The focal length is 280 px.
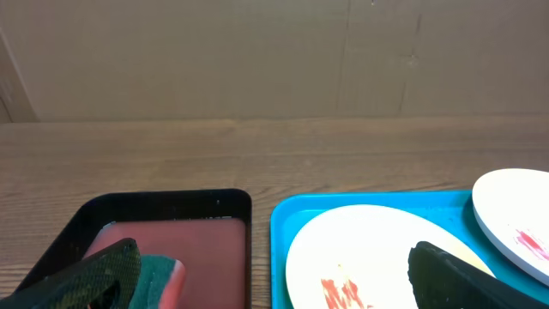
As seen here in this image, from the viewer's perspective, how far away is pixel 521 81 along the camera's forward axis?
1.995ft

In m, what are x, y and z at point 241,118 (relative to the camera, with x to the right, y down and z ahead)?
(-0.078, -0.081, 0.622)

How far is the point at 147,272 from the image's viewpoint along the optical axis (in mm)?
243

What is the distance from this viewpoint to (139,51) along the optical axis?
55.4 cm

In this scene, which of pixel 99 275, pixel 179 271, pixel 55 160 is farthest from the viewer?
pixel 55 160

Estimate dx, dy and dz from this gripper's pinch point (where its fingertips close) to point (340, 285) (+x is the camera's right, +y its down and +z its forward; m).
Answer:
(0.061, 0.089, 0.166)

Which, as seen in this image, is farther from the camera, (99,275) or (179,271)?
(179,271)

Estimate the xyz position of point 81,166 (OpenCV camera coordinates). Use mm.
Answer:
(-319, 19, 451)

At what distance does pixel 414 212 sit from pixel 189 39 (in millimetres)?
499

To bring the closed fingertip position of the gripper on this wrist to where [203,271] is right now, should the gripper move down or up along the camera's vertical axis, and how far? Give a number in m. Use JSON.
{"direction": "down", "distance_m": 0.082}

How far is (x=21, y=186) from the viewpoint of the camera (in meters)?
0.405

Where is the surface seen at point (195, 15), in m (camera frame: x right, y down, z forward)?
(-0.154, -0.266, 0.526)

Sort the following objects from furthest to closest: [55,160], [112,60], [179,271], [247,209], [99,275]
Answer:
[112,60]
[55,160]
[247,209]
[179,271]
[99,275]

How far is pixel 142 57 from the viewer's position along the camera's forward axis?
560 mm

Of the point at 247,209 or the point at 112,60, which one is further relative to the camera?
the point at 112,60

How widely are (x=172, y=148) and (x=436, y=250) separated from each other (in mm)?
483

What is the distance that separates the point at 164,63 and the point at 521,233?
2.063 feet

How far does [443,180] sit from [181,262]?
382mm

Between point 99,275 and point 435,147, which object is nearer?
point 99,275

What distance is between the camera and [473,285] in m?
0.067

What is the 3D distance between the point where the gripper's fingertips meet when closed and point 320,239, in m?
0.215

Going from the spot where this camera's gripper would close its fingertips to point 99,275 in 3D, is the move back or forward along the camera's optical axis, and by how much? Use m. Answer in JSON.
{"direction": "back", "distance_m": 0.022}

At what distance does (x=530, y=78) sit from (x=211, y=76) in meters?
0.694

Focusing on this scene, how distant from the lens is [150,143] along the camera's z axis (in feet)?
1.706

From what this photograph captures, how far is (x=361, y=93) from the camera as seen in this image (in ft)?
2.002

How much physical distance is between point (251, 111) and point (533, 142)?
55.7cm

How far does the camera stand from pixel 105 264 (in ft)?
0.250
